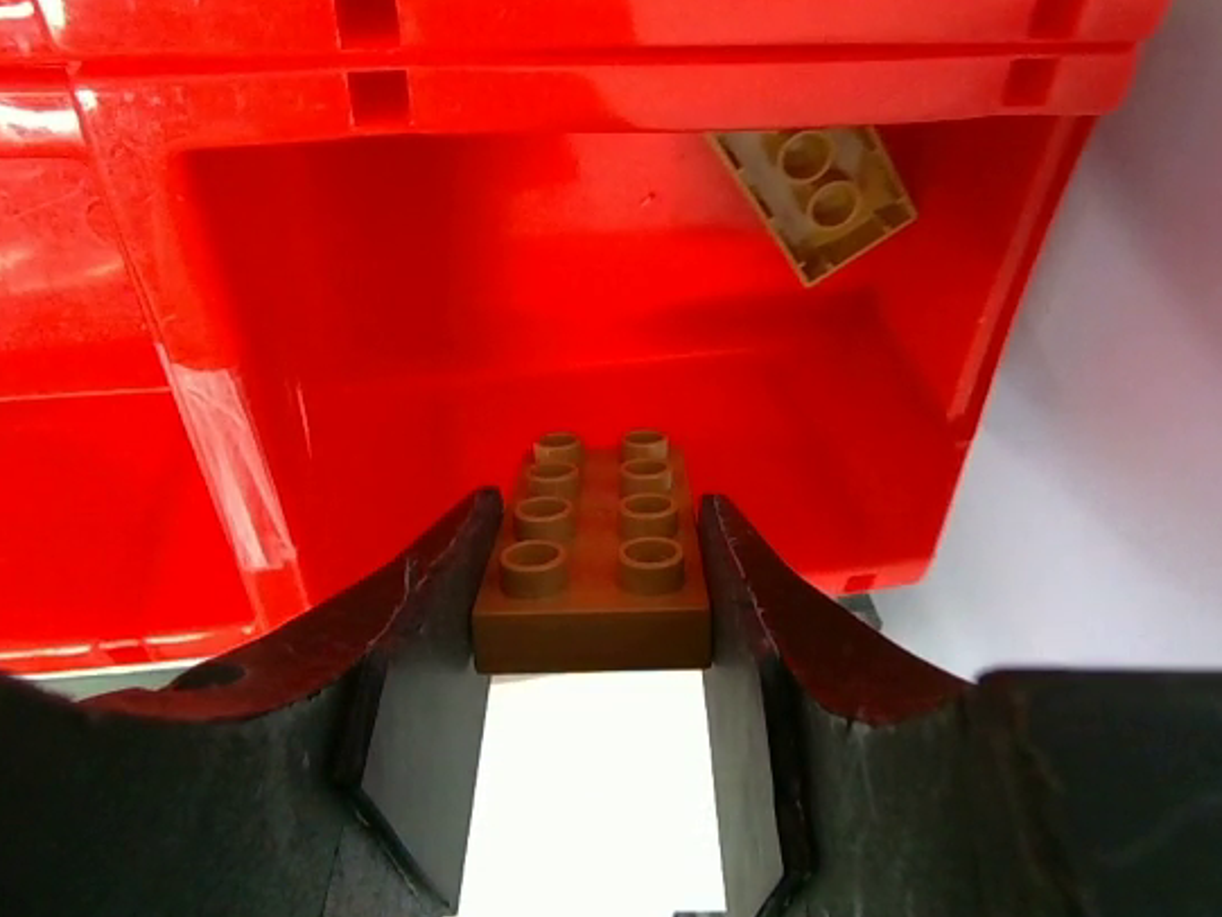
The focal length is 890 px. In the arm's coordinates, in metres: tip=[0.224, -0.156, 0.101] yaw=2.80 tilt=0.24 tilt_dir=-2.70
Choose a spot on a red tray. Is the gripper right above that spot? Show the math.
Red tray: pixel (568, 269)
Going straight down, the gripper lands at: (596, 497)
Gap right in the image ≈ 0.003 m
Gap up in the image ≈ -0.006 m (as if seen from straight overhead; perspective puts the point's pixel above the landing spot)
Image right, in the arm's axes = (cos(yaw), sin(yaw)) = (cos(2.80), sin(2.80)) = (-0.942, 0.335)
Image up, in the arm's axes = (-sin(yaw), cos(yaw)) = (-0.335, -0.942)
Move = gap right × image right + gap up × image up = 0.003 × (-0.942, 0.335) + (-0.006) × (-0.335, -0.942) = (-0.001, 0.007) m
Goal = tip + move = (0.224, -0.156) + (-0.001, 0.007) = (0.223, -0.149) m
Distance to move = √((-0.001)² + 0.007²) = 0.007 m
Lined up (within 0.02 m)? 0.007 < 0.02, so yes
